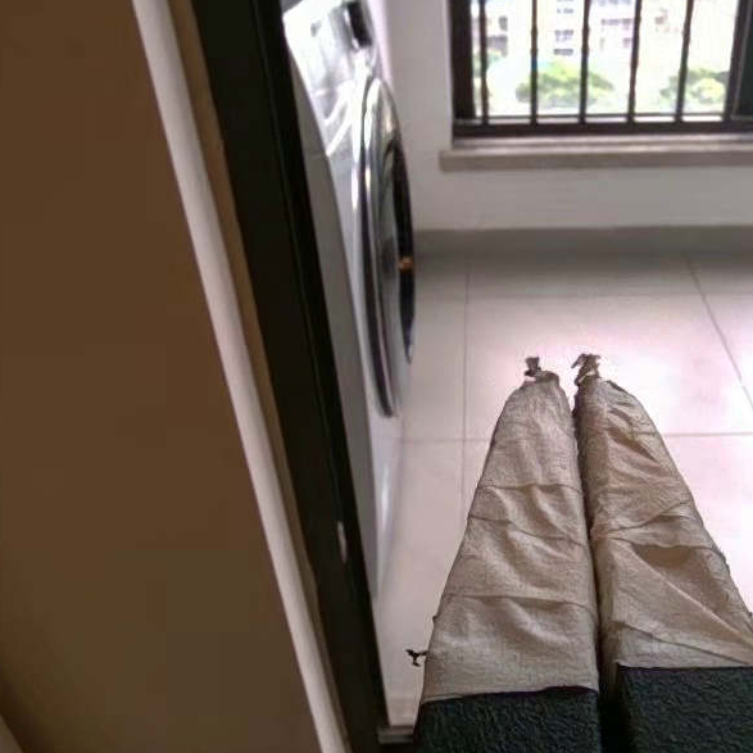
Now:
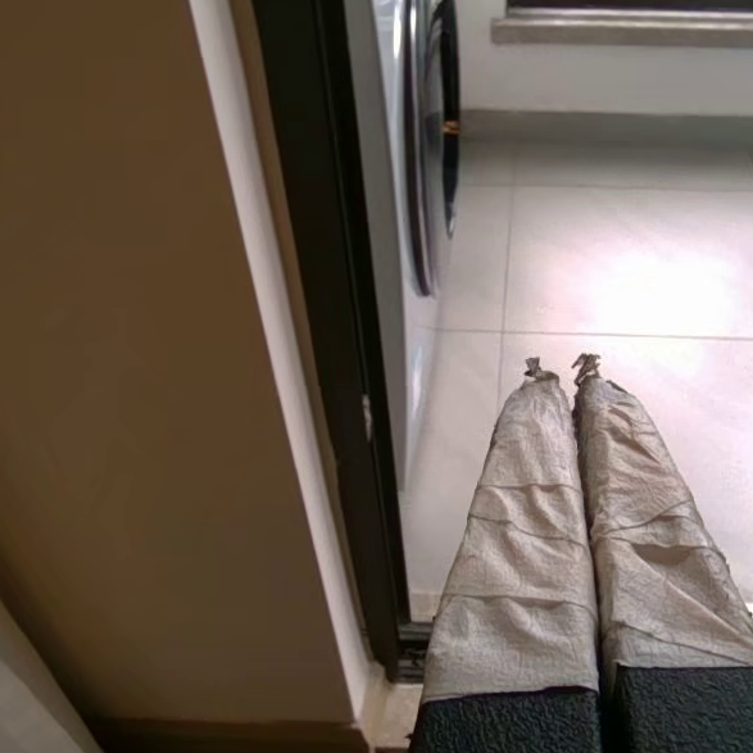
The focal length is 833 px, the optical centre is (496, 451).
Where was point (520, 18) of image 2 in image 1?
[465, 148]
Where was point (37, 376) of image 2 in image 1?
[49, 525]
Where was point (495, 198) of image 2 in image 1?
[450, 311]
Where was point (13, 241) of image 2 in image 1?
[34, 415]
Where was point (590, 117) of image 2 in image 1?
[536, 232]
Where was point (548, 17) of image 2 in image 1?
[491, 146]
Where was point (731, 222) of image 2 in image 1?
[671, 324]
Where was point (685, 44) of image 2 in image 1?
[618, 165]
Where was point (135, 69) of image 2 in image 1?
[145, 279]
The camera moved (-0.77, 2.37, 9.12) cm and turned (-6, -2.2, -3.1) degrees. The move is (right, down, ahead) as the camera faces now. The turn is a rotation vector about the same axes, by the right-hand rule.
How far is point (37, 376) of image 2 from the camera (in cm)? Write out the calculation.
Same point in image 1: (49, 525)
Lens distortion: small
Without the rotation = (49, 525) rotated by (6, 2.2, 3.1) degrees = (89, 414)
Parallax in x = 89 − 37 = 52 px
Pixels from centre = 89 − 496 = -407 px
Depth = (focal length × move right − pixels from centre × move ahead) / parallax = (833 × (-0.77) − (-407) × 9.12) / 52 = (-641.41 − (-3711.84)) / 52 = 3070.43 / 52 = 59.0 cm
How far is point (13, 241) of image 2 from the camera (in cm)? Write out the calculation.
Same point in image 1: (34, 415)
Lens distortion: small
Without the rotation = (34, 415) rotated by (6, 2.2, 3.1) degrees = (75, 305)
Parallax in y = 305 − 241 = 64 px
Pixels from centre = 305 − 451 = -146 px
Depth = (focal length × move down − pixels from centre × move ahead) / parallax = (833 × 2.37 − (-146) × 9.12) / 64 = (1974.21 − (-1331.52)) / 64 = 3305.73 / 64 = 51.7 cm
